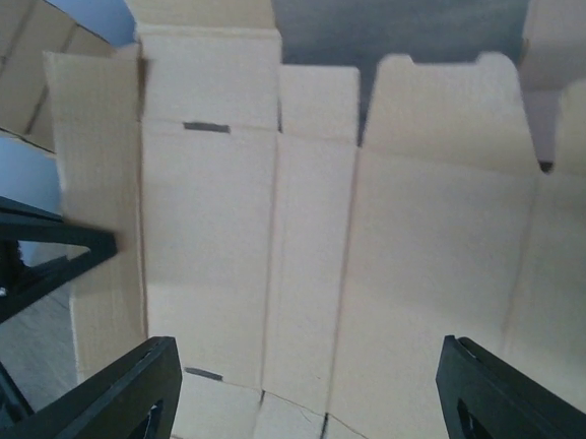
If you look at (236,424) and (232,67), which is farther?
(236,424)

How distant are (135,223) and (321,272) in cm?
12.4

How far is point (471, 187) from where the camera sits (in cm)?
19.3

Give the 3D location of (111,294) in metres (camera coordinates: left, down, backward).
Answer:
(0.122, 0.050, -0.267)

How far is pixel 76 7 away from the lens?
0.69m

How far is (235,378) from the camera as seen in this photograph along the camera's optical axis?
27.4 centimetres

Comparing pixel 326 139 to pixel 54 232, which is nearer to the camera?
pixel 326 139

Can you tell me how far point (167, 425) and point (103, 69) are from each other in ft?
0.65

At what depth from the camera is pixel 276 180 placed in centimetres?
23.0

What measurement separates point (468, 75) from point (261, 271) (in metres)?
0.15

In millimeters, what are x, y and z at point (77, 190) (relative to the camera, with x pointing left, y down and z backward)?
(131, -18, -243)

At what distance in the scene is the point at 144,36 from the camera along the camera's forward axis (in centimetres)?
22.9

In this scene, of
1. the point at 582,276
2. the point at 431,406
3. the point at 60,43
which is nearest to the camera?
the point at 582,276

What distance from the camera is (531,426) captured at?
61 millimetres

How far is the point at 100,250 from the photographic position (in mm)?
255

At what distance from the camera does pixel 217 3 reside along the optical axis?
0.21 m

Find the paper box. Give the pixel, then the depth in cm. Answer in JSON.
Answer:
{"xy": [386, 258], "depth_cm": 21.4}

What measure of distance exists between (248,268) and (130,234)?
0.266ft
